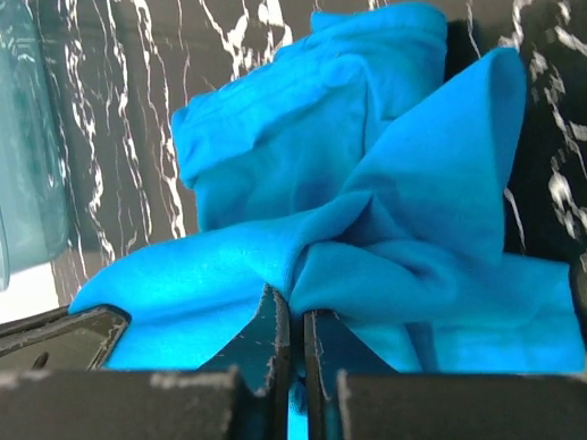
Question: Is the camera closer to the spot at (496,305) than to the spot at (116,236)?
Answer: Yes

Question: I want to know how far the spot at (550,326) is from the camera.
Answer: I'd estimate 0.135 m.

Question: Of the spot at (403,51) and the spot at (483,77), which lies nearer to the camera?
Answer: The spot at (483,77), by the look of it.

